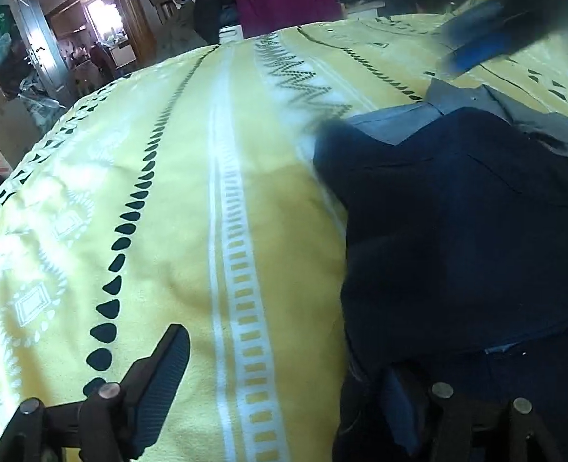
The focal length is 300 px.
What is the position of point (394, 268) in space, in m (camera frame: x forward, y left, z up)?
(0.117, -0.045, -0.015)

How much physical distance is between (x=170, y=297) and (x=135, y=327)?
3.0 cm

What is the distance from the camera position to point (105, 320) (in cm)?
17.3

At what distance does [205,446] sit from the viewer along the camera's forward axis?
0.110 m

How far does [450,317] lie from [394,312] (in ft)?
0.073

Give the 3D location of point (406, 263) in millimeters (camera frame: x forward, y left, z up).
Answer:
(116, -50, -12)

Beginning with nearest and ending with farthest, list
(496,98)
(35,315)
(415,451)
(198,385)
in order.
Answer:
(415,451), (198,385), (35,315), (496,98)

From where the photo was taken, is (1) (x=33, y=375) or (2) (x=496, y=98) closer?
(1) (x=33, y=375)

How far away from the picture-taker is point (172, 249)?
0.682 ft

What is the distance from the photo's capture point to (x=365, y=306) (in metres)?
0.114

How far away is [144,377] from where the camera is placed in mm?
76

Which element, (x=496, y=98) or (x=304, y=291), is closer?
(x=304, y=291)

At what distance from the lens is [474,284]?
0.102m

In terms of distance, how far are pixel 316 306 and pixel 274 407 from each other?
5.8 cm

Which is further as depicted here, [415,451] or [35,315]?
[35,315]

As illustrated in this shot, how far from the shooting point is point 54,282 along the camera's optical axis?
0.209 meters

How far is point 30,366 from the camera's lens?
0.487 ft

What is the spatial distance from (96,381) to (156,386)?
4.28 inches

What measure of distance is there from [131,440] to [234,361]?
0.288 feet

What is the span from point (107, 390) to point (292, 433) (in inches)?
3.28

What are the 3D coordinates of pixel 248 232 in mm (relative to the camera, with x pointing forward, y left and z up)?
(204, 24, -1)

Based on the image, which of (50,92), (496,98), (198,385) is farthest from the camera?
(50,92)

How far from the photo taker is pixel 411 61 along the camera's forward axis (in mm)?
437
